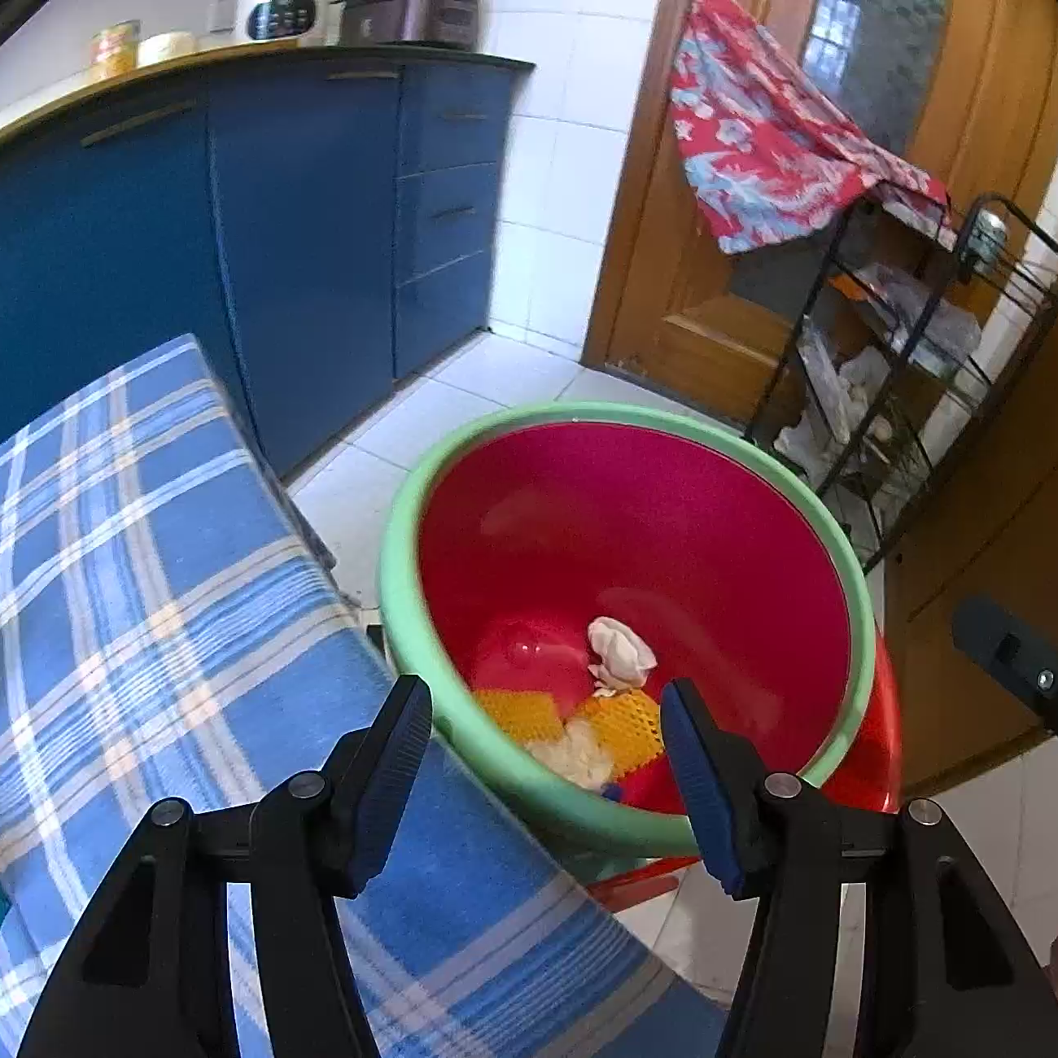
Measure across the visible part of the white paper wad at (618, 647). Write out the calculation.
Real span ≈ 6.1 cm
Edges: (613, 619), (627, 689)
Apparent span = sqrt((627 - 613)^2 + (689 - 619)^2) = 71 px
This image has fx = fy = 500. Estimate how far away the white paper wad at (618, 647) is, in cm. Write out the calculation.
Depth = focal length * real span / apparent span = 500 * 6.1 / 71 = 43.0 cm
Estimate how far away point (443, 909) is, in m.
0.11
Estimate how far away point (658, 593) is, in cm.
38.8
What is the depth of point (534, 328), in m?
1.27
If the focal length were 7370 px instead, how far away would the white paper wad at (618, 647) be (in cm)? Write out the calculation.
Depth = focal length * real span / apparent span = 7370 * 6.1 / 71 = 633.2 cm
